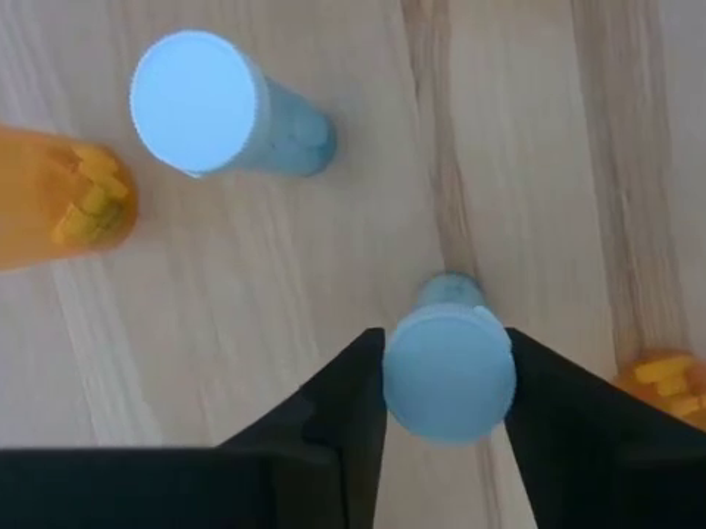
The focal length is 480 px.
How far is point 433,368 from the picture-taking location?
0.089 meters

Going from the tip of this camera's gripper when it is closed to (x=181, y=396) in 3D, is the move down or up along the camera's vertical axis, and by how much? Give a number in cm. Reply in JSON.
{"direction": "down", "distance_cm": 2.7}

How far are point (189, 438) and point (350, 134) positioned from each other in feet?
0.402

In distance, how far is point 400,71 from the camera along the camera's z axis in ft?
0.468

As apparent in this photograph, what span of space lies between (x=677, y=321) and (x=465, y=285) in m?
0.065

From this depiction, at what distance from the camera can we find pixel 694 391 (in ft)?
0.412

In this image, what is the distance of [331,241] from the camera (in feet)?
0.509

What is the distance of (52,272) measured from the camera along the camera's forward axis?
0.182 m

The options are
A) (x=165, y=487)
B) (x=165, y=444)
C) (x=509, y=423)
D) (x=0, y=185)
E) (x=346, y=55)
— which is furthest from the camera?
(x=165, y=444)

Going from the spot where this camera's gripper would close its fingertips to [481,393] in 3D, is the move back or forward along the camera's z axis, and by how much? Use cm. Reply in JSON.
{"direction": "back", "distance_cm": 2.1}

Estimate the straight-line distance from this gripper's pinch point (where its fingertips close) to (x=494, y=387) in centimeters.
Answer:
2.2

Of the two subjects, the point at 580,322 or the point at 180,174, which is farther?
the point at 180,174

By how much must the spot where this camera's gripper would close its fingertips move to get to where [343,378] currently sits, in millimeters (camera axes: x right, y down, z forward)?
(-23, -1, -29)

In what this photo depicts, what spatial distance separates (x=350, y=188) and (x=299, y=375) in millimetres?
65

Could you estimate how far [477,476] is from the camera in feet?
0.506

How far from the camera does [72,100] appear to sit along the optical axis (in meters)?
0.170

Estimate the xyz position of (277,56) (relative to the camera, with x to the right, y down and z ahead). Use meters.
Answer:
(-0.023, -0.065, 0.151)

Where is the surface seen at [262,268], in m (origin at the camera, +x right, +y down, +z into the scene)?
(-0.030, 0.001, 0.162)

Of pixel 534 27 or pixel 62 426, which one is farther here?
pixel 62 426

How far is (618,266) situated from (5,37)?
0.214 metres

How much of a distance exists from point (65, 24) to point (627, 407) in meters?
0.196

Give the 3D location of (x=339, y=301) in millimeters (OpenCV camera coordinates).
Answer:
(-4, 12, 157)

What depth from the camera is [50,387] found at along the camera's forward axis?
18.9 cm

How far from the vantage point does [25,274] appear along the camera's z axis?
184mm

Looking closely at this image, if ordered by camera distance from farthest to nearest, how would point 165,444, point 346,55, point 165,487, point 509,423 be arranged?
point 165,444 → point 346,55 → point 509,423 → point 165,487

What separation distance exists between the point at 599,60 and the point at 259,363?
14.2 cm
